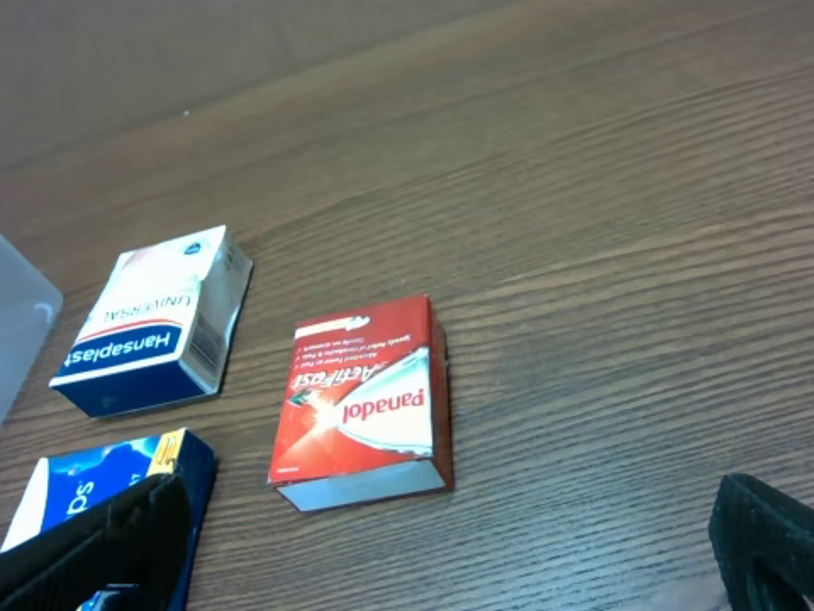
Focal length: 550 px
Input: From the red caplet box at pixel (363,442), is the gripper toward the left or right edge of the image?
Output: Right.
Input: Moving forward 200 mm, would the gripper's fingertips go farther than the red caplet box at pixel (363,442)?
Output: Yep.
